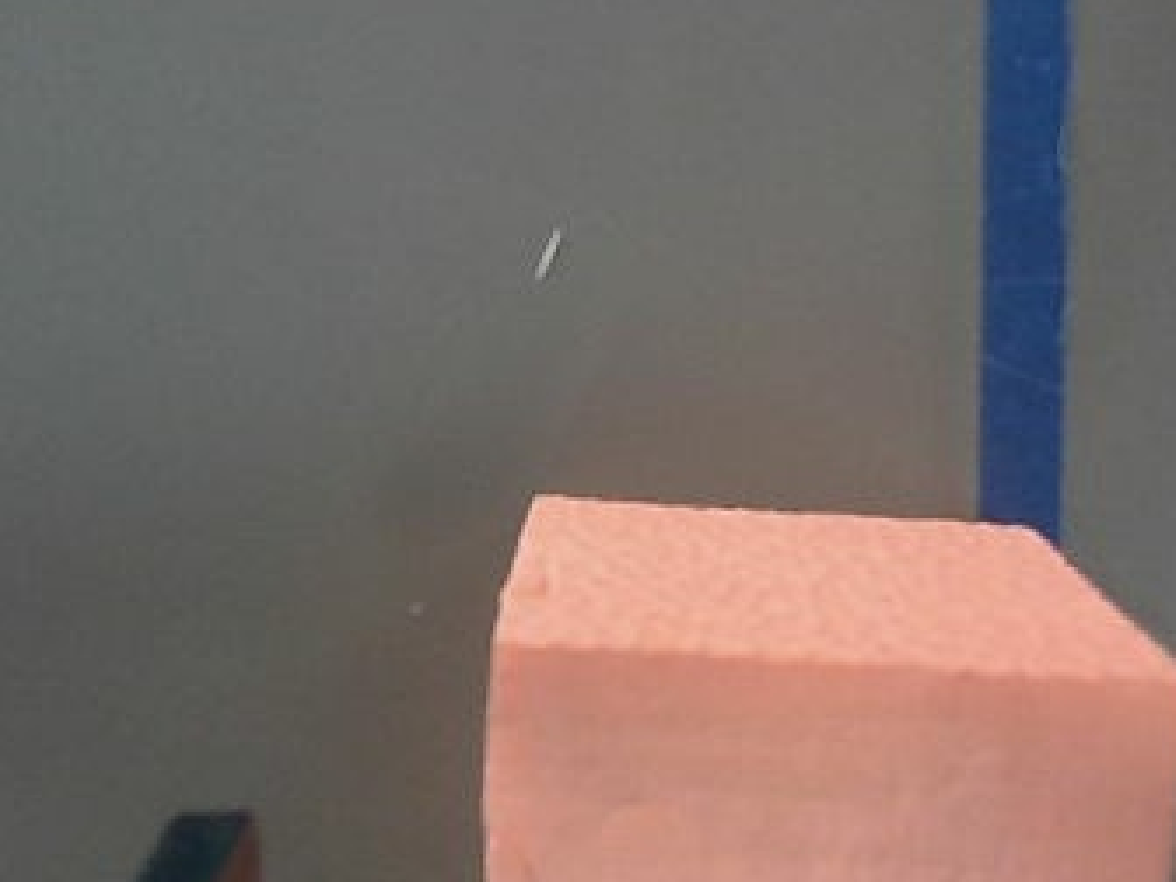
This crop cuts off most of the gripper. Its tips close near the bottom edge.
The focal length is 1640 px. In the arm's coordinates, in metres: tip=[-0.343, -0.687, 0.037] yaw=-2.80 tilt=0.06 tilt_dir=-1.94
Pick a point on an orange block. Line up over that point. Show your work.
Orange block: at (838, 775)
Going straight down, the gripper lands at: (748, 854)
Gap right in the image: about 0.006 m
Gap up in the image: about 0.015 m
Image right, in the arm's axes = (cos(yaw), sin(yaw)) = (cos(-2.80), sin(-2.80)) = (-0.942, -0.335)
Image up, in the arm's axes = (-sin(yaw), cos(yaw)) = (0.335, -0.942)
Move = gap right * image right + gap up * image up = 0.006 * (-0.942, -0.335) + 0.015 * (0.335, -0.942) = (-0.001, -0.016) m
Target = tip + move = (-0.343, -0.687) + (-0.001, -0.016) = (-0.344, -0.703) m
Distance to move = sqrt((-0.001)^2 + (-0.016)^2) = 0.016 m
Lined up before moving (within 0.02 m)? 0.016 < 0.02, so yes
